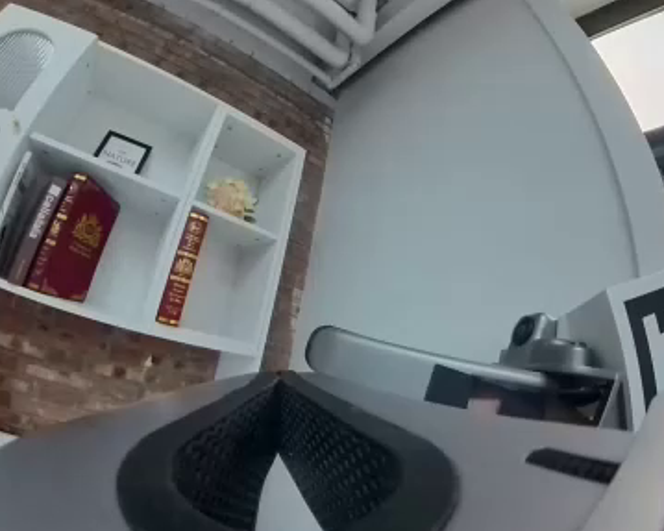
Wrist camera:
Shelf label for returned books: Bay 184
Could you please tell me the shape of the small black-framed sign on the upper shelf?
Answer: Rectangular
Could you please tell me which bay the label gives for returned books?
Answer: The label gives Bay 184 for returned books.
distance the spot at pixel (226, 74) and the large red book at (74, 241)
Report lengths in millimeters. Reply in plain English.
Answer: It's about 996 mm.
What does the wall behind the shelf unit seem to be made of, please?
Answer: It seems to be made of brick.
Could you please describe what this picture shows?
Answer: The picture is a tilted view of a room, with a white shelf unit holding books, a small framed sign and a pale flower-like decoration, a plain light wall beside it, and grey and black equipment in the foreground.
How far does the camera sit from the large red book at (74, 241) in millimeters? Reply in plain English.
Answer: 448 mm.
